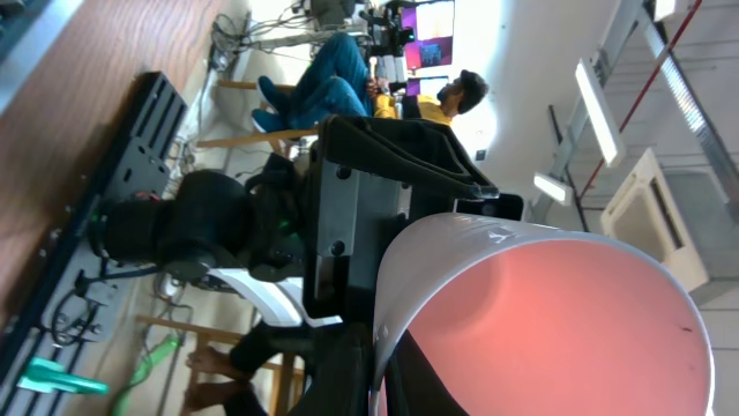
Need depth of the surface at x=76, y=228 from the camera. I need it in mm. 335 millimeters
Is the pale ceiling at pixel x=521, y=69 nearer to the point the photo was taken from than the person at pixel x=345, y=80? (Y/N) N
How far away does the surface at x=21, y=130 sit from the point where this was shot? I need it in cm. 30.6 centimeters
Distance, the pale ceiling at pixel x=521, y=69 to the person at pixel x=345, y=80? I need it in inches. 104.4 inches
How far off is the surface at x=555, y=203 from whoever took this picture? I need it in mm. 4710 millimeters
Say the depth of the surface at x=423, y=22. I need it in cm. 251.3 centimeters
